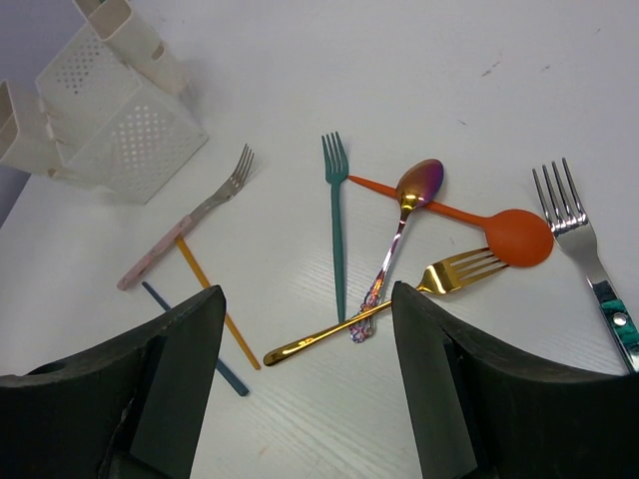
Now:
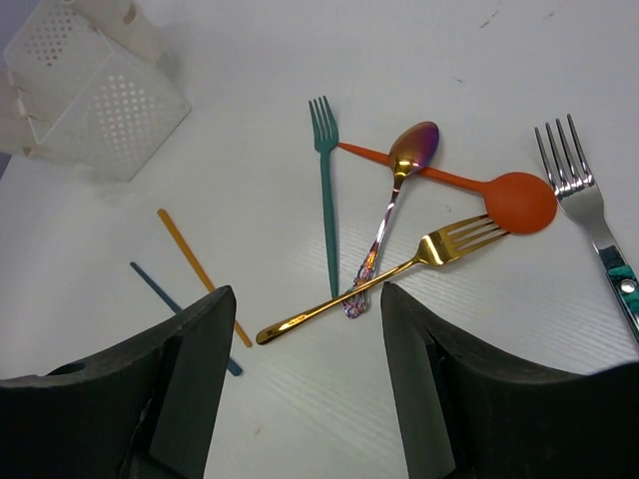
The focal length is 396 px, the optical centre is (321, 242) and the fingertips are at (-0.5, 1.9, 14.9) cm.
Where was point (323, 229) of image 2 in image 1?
[331, 256]
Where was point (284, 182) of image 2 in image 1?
[295, 210]
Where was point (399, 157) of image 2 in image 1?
[406, 191]
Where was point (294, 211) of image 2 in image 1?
[303, 238]
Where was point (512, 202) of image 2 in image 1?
[512, 236]
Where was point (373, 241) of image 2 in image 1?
[380, 270]
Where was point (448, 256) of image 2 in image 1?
[451, 286]
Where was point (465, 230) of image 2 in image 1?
[467, 261]
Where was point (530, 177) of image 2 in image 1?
[528, 214]
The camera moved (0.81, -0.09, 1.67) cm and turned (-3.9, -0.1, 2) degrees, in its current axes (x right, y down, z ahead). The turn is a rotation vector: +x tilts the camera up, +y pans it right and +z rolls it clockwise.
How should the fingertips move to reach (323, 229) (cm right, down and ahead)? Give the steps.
In image 1: (331, 256)
Lens distortion: small, but the point shifts too little to triangulate reliably
Depth ≈ 32.7 cm
Right of the camera = (x - centre x) × depth / focal length = (323 - 321) × 32.7 / 396 = 0.2 cm
Down from the camera = (y - centre y) × depth / focal length = (229 - 242) × 32.7 / 396 = -1.1 cm
From the fingertips = (right, down, depth) - fingertips = (0.2, -1.1, 32.7) - (-0.5, 1.9, 14.9) = (0.7, -3.0, 17.8) cm
Between the fingers? no
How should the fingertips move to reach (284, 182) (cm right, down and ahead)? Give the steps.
In image 1: (295, 210)
Lens distortion: small
Without the rotation = (295, 210) rotated by (3.9, 0.1, -2) degrees = (294, 184)
Shift in x = 294 - 284 = 10 px
Pixels from centre = 294 - 321 = -27 px
Depth = (focal length × move right - pixels from centre × move ahead) / shift = (396 × 0.81 - (-27) × 1.67) / 10 = (320.76 - (-45.09)) / 10 = 365.85 / 10 = 36.6 cm
Right of the camera = (x - centre x) × depth / focal length = (284 - 321) × 36.6 / 396 = -3.4 cm
Down from the camera = (y - centre y) × depth / focal length = (182 - 242) × 36.6 / 396 = -5.5 cm
From the fingertips = (right, down, depth) - fingertips = (-3.4, -5.5, 36.6) - (-0.5, 1.9, 14.9) = (-2.9, -7.4, 21.7) cm
Between the fingers? no
